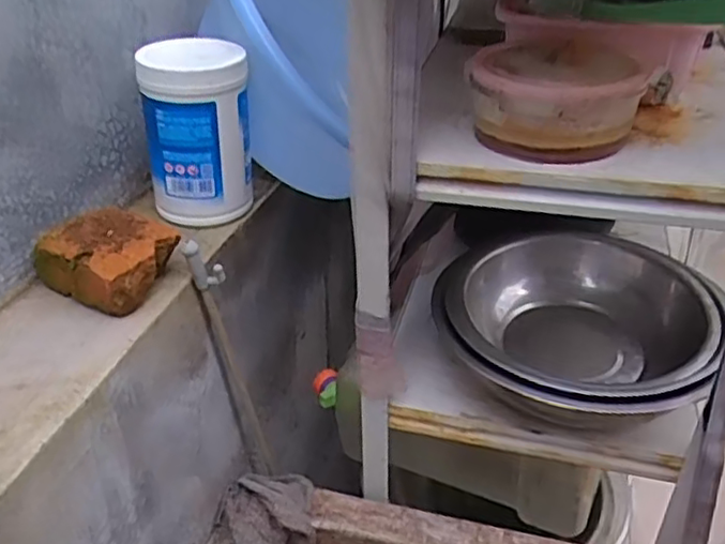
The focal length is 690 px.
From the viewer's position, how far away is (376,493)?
2.490ft

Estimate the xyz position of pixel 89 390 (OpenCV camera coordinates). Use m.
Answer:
(-0.196, 0.085, 0.487)

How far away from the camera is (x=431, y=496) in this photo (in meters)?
0.886

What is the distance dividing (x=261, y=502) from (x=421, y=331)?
259mm

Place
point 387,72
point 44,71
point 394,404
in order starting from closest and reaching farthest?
point 387,72 < point 44,71 < point 394,404

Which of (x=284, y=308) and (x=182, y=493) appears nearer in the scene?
(x=182, y=493)

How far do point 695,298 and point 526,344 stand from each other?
0.599 ft

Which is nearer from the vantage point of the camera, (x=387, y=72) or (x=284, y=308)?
(x=387, y=72)

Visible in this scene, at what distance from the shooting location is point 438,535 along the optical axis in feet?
2.346

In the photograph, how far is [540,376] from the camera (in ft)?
2.048

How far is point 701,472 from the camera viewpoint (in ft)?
2.092

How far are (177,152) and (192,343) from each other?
17.8cm

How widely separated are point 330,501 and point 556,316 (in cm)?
33.3

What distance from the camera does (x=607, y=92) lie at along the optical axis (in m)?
0.518

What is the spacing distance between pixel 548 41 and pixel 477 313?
26.8cm

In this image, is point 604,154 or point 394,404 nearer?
point 604,154

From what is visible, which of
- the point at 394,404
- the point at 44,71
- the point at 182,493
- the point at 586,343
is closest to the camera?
the point at 44,71

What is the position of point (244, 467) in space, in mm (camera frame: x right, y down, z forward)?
(-132, 218, 763)

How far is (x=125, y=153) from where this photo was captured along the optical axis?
690 millimetres

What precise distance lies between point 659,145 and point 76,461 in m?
0.521

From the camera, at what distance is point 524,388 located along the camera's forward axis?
62.2 centimetres

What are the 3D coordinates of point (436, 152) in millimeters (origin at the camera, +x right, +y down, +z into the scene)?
(62, -100, 579)

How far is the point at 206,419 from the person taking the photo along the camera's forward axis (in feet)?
2.207
